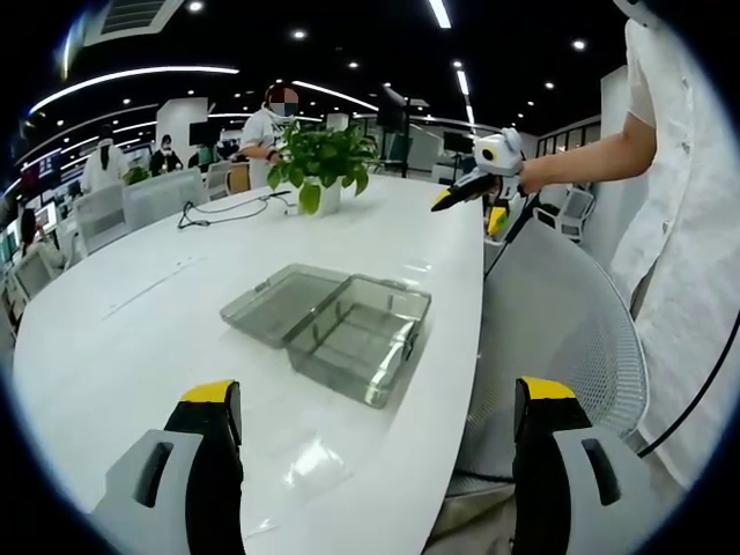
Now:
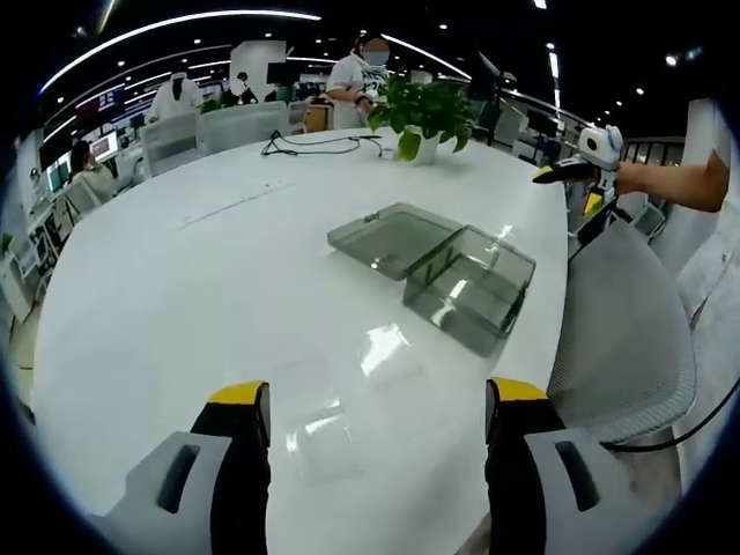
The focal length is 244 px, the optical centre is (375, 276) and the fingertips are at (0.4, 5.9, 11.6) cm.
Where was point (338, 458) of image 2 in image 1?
[250, 519]
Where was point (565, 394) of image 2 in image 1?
[490, 429]
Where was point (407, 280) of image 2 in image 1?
[287, 348]
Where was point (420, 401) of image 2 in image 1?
[315, 464]
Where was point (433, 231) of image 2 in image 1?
[323, 288]
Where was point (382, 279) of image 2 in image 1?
[270, 349]
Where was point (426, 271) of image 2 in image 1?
[311, 332]
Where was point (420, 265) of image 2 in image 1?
[301, 329]
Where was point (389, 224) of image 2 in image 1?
[282, 289]
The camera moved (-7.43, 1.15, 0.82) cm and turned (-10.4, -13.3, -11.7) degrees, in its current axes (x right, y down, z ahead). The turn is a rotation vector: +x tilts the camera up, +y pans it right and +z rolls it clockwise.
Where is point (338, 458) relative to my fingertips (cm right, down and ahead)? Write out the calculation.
Same point in image 1: (250, 519)
Lens distortion: too large to triangulate
Estimated depth: about 13.8 cm
Right of the camera: about -2.7 cm
Down from the camera: about 13.1 cm
Offset = (right, down, depth) - fingertips = (-2.7, 13.1, 13.8) - (0.4, 5.9, 11.6) = (-3.1, 7.2, 2.2) cm
Would the fingertips close on that exact spot? no
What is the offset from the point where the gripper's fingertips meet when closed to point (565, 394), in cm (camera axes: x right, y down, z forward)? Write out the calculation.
Same point in image 1: (490, 429)
Lens distortion: too large to triangulate
Estimated depth: about 17.1 cm
Right of the camera: about 19.7 cm
Down from the camera: about 12.3 cm
Offset = (right, down, depth) - fingertips = (19.7, 12.3, 17.1) - (0.4, 5.9, 11.6) = (19.3, 6.4, 5.5) cm
Would the fingertips close on that exact spot? no
